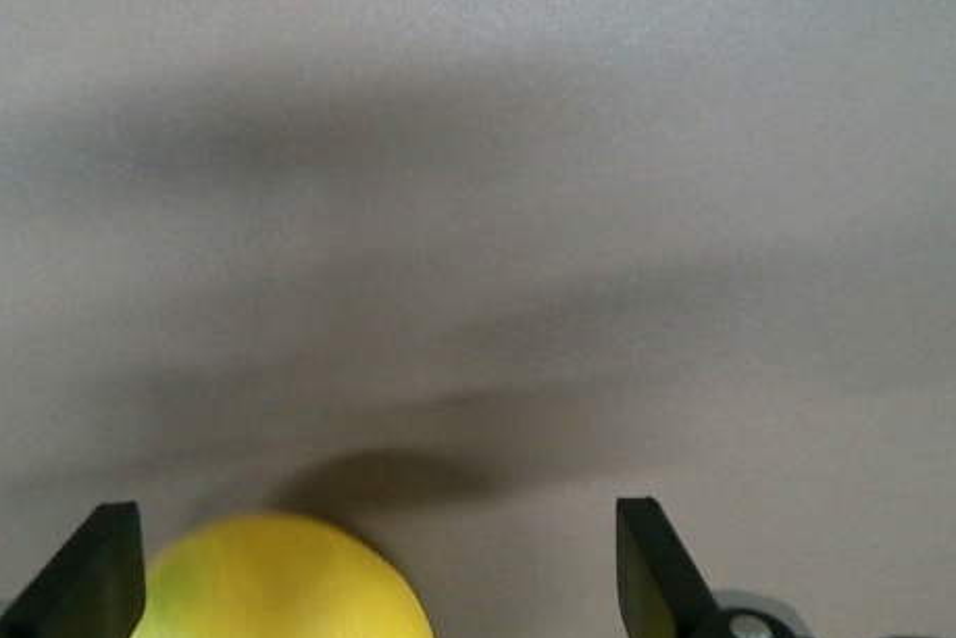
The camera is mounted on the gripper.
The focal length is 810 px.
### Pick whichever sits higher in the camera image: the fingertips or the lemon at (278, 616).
the fingertips

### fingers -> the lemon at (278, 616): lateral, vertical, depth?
1.9 cm to the left, then 1.4 cm down, then 1.4 cm back

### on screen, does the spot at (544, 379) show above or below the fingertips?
above

